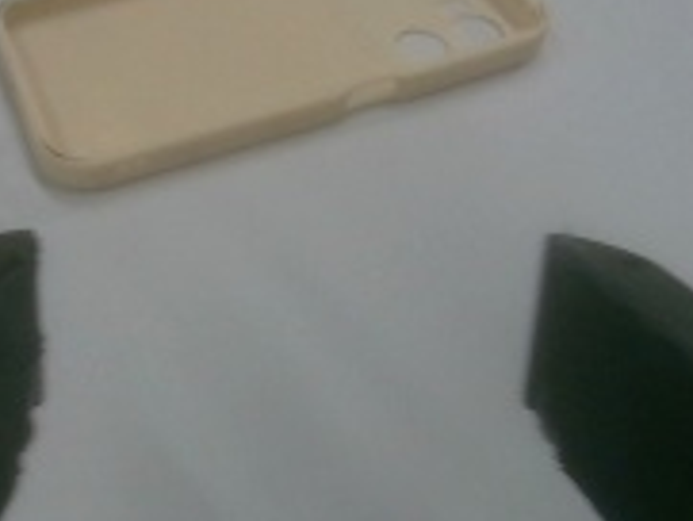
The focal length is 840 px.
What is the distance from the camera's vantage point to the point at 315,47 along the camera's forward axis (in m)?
0.267

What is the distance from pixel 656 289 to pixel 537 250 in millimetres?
144

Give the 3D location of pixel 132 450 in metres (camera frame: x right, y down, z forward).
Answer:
(-0.048, 0.043, 0.183)

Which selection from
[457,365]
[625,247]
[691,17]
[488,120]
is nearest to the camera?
[457,365]

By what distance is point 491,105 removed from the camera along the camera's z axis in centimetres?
26.4

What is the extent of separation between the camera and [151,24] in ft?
0.862

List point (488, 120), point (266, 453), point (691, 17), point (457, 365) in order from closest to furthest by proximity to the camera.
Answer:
point (266, 453), point (457, 365), point (488, 120), point (691, 17)

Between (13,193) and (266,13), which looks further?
(266,13)

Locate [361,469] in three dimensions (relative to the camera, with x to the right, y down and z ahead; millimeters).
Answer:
(3, 46, 190)

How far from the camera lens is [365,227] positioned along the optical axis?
22.9 centimetres

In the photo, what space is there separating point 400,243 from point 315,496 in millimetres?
74

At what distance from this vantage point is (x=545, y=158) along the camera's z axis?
0.254m

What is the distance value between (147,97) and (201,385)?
96 millimetres

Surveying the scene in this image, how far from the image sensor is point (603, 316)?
0.091 meters

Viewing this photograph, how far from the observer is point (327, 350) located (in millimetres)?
206

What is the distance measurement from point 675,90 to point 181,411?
0.189 metres

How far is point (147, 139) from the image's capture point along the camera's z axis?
0.766ft

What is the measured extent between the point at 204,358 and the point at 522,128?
123mm

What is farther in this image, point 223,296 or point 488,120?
point 488,120

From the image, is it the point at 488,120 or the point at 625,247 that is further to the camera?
the point at 488,120

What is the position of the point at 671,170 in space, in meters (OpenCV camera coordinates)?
(0.093, -0.026, 0.258)

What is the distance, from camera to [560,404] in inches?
3.91

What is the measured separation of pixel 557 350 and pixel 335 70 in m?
0.178
